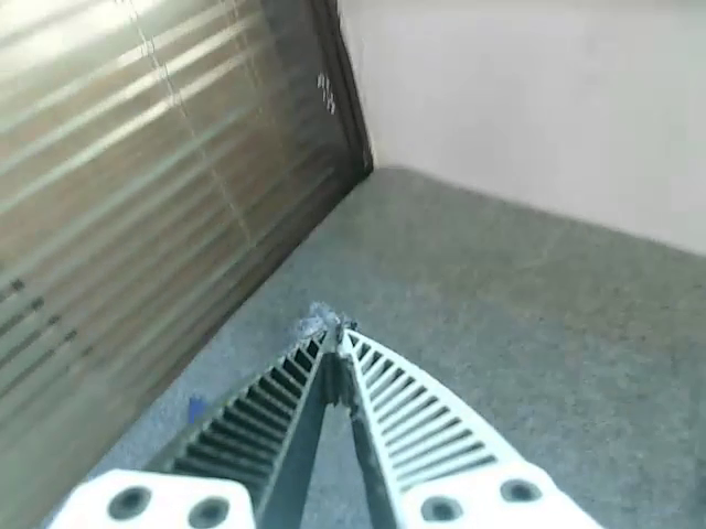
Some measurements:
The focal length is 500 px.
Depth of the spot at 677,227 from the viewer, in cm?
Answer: approx. 46.1 centimeters
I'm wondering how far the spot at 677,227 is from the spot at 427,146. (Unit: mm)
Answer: approx. 278 millimeters
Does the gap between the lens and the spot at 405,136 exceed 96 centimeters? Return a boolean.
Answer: false
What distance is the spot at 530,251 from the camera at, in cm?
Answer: approx. 50.0 centimeters
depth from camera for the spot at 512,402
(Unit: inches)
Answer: approx. 15.8 inches
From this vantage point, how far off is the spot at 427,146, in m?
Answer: approx. 0.608 meters
